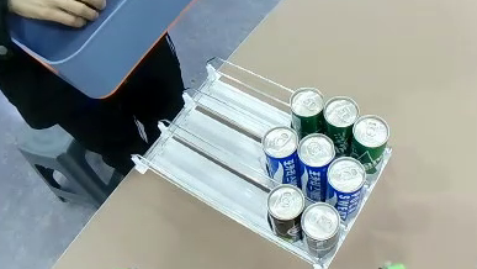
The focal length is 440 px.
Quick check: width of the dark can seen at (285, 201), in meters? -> 0.045 meters.
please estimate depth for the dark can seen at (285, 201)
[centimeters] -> 59.2 centimeters.
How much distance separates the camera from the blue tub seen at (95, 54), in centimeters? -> 51.5 centimeters.
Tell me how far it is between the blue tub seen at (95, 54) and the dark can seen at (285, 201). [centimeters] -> 31.2 centimeters.
